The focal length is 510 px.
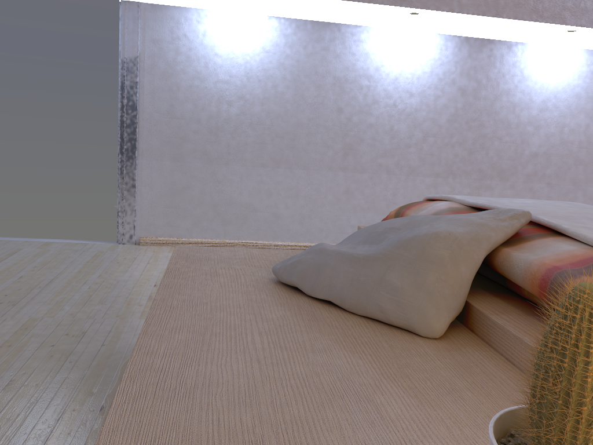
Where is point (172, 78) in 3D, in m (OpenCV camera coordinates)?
(-0.68, -0.78, 2.80)

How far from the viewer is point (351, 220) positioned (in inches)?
121

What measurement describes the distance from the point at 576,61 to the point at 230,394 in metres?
3.22

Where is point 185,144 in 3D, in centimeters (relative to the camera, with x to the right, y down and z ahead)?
(-62, -44, 287)

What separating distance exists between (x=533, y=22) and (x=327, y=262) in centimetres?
237

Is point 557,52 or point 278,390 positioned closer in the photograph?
point 278,390

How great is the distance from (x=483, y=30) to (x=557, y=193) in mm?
1119

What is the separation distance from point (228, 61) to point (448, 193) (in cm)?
152

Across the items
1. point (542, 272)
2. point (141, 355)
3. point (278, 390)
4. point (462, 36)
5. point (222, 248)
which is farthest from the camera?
point (462, 36)

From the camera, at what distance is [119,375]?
1.39m

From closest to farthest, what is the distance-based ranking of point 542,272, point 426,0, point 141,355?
point 141,355
point 542,272
point 426,0

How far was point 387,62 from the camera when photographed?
9.68ft

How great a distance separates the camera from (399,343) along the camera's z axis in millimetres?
946

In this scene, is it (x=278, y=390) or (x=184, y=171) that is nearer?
(x=278, y=390)

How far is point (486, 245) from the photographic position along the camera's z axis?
1062 millimetres

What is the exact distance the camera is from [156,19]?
2.74 meters

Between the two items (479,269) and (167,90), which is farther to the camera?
(167,90)

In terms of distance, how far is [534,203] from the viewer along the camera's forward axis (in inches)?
61.4

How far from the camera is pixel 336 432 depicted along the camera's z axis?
643 mm

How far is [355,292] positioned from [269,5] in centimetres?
220

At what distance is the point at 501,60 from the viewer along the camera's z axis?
9.99 feet

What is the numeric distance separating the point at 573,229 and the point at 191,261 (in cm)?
95

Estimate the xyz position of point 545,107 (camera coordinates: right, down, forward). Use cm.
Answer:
(152, -70, 313)
